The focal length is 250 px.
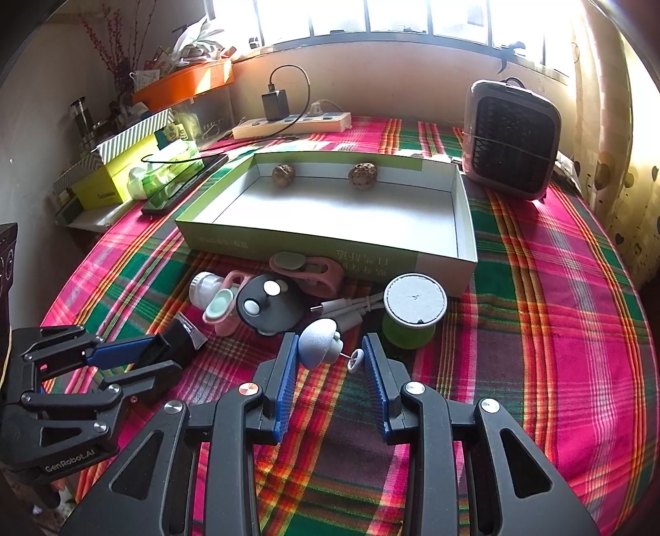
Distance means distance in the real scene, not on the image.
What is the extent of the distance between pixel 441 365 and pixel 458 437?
0.230 ft

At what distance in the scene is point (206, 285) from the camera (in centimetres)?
15.6

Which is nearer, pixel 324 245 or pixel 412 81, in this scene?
pixel 324 245

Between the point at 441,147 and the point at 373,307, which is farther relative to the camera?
the point at 441,147

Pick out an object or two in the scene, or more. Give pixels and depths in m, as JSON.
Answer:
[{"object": "box", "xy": [231, 243], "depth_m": 0.190}, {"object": "desk", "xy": [536, 330], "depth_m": 0.130}, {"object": "power strip", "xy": [309, 126], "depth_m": 0.419}]

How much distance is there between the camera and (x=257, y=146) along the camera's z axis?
413mm

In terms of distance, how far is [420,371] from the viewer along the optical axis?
130 millimetres

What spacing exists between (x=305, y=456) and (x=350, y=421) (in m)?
0.030

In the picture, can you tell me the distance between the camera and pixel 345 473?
9.7 cm

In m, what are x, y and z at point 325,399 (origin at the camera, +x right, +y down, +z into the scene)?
(-0.001, 0.066, 0.126)

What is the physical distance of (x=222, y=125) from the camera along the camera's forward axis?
21.96 inches

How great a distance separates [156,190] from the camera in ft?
1.092

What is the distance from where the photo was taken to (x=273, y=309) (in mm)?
150

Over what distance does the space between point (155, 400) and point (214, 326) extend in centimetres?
7.1

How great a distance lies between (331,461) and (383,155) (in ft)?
0.866

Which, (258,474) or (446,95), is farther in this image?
(446,95)

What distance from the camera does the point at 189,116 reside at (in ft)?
1.488

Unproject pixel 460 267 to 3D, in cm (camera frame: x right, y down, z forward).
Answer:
(7.9, -0.6, 13.8)
